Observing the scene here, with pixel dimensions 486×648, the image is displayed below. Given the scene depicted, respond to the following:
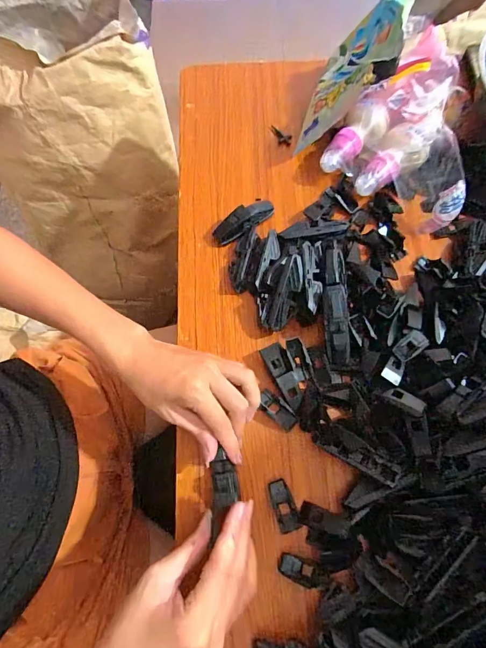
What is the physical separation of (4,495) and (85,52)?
1.911 ft

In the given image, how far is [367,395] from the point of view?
32.0 cm

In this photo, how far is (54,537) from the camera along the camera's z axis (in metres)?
0.374

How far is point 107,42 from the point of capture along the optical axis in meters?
0.528

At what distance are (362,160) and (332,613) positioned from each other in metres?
0.433

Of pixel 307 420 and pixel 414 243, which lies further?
pixel 414 243

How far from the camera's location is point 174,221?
30.67 inches

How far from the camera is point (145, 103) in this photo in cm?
60.2

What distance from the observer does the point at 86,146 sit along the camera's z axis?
0.618 meters

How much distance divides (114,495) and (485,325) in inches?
17.57

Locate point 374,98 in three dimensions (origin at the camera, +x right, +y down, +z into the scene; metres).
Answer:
(0.141, -0.242, 0.395)

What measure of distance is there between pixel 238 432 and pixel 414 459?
14.6 centimetres

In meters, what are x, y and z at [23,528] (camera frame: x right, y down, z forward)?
(-0.209, 0.195, 0.351)

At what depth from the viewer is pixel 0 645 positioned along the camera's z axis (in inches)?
14.44

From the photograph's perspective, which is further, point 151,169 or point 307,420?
point 151,169

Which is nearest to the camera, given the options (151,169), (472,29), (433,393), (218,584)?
(218,584)

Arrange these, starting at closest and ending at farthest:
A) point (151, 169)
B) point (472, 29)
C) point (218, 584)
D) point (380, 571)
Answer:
point (218, 584)
point (380, 571)
point (472, 29)
point (151, 169)

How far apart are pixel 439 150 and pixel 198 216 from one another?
10.21 inches

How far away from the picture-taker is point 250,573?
0.270 m

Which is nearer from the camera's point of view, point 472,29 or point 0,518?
point 0,518

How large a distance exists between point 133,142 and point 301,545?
633mm

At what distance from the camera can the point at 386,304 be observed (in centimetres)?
35.5

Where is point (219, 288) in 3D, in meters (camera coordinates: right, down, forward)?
(-0.024, -0.037, 0.382)
